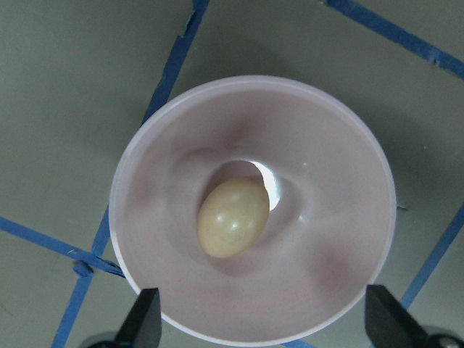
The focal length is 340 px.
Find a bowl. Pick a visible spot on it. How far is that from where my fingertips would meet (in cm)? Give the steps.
Where the fingertips would meet: at (259, 295), depth ≈ 16.0 cm
Bowl: at (322, 246), depth ≈ 22.4 cm
Forward = object depth - fingertip depth = 22.4 - 16.0 = 6.4 cm
Right of the fingertips ≈ 4.7 cm
Down from the fingertips ≈ -1.0 cm
Distance = √(forward² + right² + down²) = √(6.4² + 4.7² + (-1.0)²) = 8.0 cm
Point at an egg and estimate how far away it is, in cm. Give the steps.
Position in the image: (234, 212)
Opposite edges: (233, 178), (233, 254)
Span in pixels = 254 - 178 = 76 px
True span ≈ 4.9 cm
Distance = focal length · true span / span in pixels = 340 · 4.9 / 76 = 21.9 cm
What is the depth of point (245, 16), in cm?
21.5
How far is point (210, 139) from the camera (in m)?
0.217
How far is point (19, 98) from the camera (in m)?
0.225
